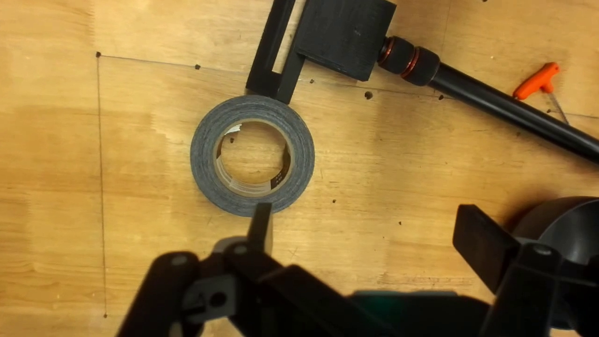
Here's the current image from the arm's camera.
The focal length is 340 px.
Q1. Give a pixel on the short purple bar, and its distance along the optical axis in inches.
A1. not visible

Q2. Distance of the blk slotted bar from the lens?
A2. 13.5 in

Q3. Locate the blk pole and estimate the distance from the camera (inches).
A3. (496, 103), 14.8 in

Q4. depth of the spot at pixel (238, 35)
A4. 14.7 in

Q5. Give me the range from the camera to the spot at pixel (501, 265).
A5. 4.9 in

